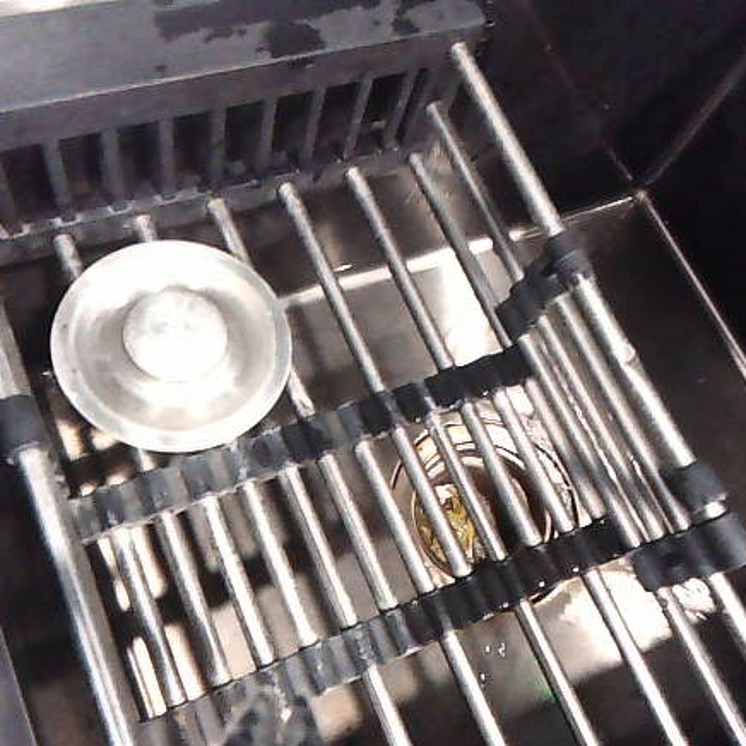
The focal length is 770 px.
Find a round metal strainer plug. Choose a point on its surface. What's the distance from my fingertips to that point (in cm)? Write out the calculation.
Where the fingertips would meet: pixel (280, 724), depth: about 9.5 cm
Round metal strainer plug: pixel (168, 337), depth: about 28.3 cm
Forward = object depth - fingertip depth = 28.3 - 9.5 = 18.8 cm
Right of the fingertips: about -5.9 cm
Down from the fingertips: about -6.5 cm
Distance = sqrt(forward^2 + right^2 + down^2) = sqrt(18.8^2 + (-5.9)^2 + (-6.5)^2) = 20.7 cm
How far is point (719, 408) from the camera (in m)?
0.502
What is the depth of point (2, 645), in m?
0.190
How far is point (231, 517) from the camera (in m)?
0.297
